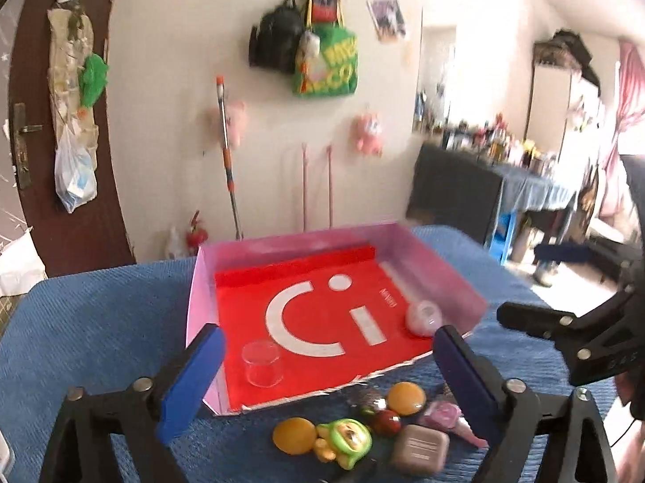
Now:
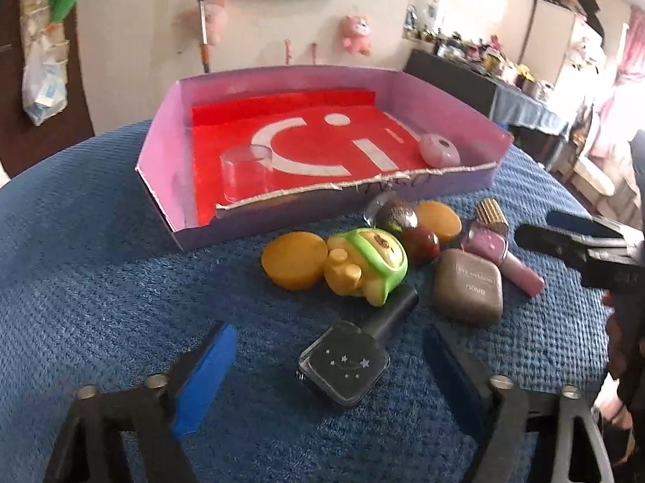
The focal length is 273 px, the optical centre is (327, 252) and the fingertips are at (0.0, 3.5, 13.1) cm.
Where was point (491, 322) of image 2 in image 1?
[431, 475]
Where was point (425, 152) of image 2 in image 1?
[410, 324]
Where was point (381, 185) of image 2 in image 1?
[358, 385]
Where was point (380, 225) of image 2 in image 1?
[358, 410]
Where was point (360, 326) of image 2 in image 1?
[333, 481]
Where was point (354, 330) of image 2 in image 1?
out of view
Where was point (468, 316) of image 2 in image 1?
[412, 473]
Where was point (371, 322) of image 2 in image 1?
[342, 477]
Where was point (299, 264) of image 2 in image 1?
[296, 445]
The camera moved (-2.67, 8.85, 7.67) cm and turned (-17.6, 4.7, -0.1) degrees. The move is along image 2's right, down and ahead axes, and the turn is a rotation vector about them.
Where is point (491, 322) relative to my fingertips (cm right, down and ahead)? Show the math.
Same point in image 1: (431, 475)
Lens distortion: too large to triangulate
Depth ≈ 13.9 cm
Right of the camera ≈ 9.9 cm
Down from the camera ≈ 4.2 cm
Offset = (right, down, depth) - fingertips = (9.9, 4.2, 13.9) - (0.0, 3.5, 13.1) = (9.9, 0.7, 0.8) cm
Would closing now pinch that exact spot? no
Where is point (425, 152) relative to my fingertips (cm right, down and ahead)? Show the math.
Same point in image 1: (410, 324)
Lens distortion: too large to triangulate
Depth ≈ 25.6 cm
Right of the camera ≈ 10.1 cm
Down from the camera ≈ -10.3 cm
Offset = (right, down, depth) - fingertips = (10.1, -10.3, 25.6) - (0.0, 3.5, 13.1) = (10.1, -13.8, 12.5) cm
Would closing now pinch that exact spot? no
